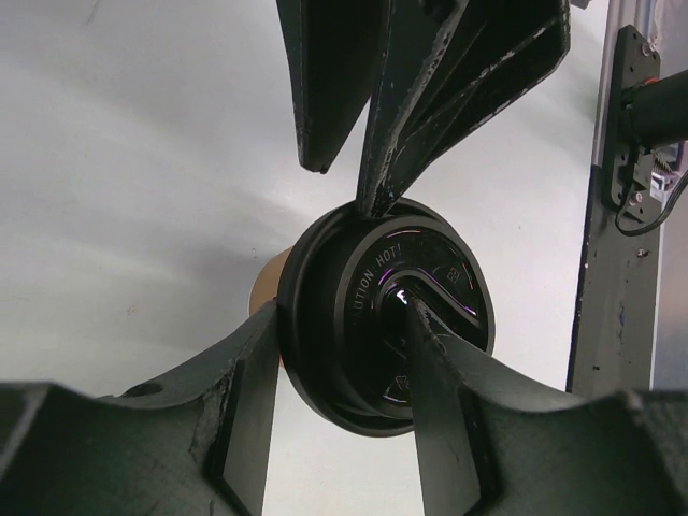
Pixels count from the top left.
From where this photo was taken, how far away is the spot at (432, 307)? 15.5 centimetres.
What depth does the camera see the spot at (521, 334) at? 32.5 centimetres.
Which is the more faraway one, the spot at (324, 459) or the spot at (482, 461)? The spot at (324, 459).
